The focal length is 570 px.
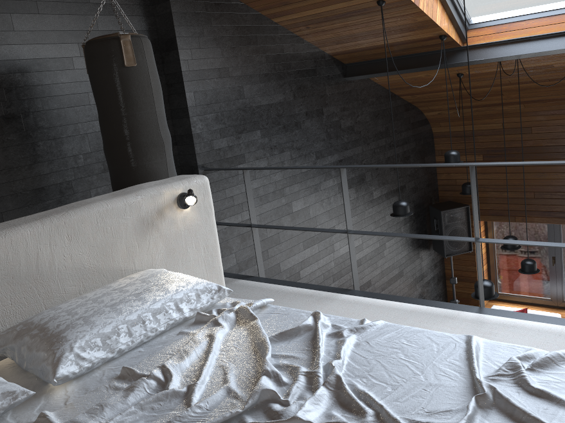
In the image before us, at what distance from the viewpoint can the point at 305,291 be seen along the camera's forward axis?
426 cm

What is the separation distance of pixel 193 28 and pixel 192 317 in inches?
120

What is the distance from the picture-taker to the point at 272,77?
548 centimetres

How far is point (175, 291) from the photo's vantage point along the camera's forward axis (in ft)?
7.68

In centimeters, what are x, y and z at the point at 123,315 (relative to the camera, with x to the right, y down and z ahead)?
(-59, 39, 215)

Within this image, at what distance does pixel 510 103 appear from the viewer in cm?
719

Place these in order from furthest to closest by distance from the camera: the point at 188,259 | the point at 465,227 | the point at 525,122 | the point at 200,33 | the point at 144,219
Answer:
1. the point at 465,227
2. the point at 525,122
3. the point at 200,33
4. the point at 188,259
5. the point at 144,219

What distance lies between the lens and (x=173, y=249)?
288 centimetres

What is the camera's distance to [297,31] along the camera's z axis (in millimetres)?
5659

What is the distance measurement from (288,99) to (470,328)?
3157 millimetres

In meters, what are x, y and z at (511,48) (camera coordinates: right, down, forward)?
(2.17, -1.54, 5.29)

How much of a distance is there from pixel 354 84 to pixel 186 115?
103 inches

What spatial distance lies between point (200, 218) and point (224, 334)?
0.98m

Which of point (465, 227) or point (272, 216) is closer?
point (272, 216)

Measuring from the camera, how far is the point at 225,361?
195 centimetres

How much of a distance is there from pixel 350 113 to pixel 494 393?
209 inches

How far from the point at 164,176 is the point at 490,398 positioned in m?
2.65

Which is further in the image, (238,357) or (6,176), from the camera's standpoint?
(6,176)

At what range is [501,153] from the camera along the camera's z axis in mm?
7775

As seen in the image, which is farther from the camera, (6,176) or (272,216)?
(272,216)

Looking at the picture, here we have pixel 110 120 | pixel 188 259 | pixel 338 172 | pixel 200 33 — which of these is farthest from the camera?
pixel 338 172

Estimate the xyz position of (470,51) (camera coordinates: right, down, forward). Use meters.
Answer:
(1.86, -1.59, 5.55)

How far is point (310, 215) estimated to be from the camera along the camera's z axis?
602 cm
